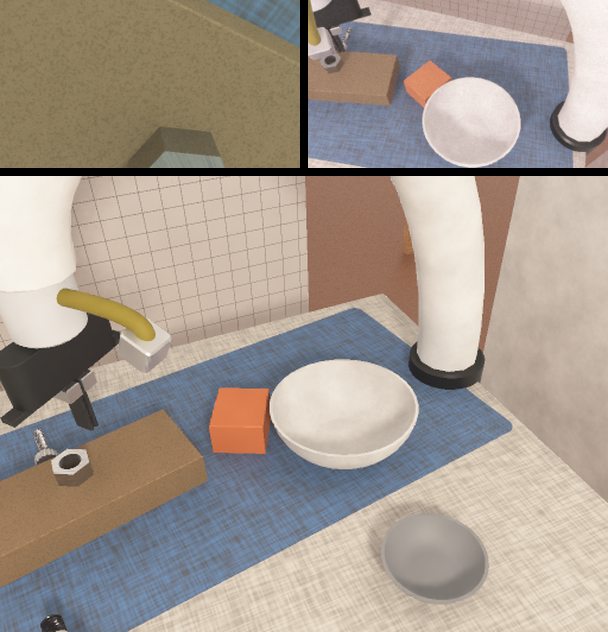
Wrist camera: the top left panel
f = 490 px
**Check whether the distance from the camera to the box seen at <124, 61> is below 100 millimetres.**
No

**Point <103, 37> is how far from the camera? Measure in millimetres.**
I'd estimate 159 millimetres.

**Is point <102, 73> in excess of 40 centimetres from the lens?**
No

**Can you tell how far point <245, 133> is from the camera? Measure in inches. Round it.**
Point <245, 133> sits about 7 inches away.

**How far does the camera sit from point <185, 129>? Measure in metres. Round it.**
About 0.17 metres.

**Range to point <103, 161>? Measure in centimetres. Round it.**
18 centimetres, roughly.

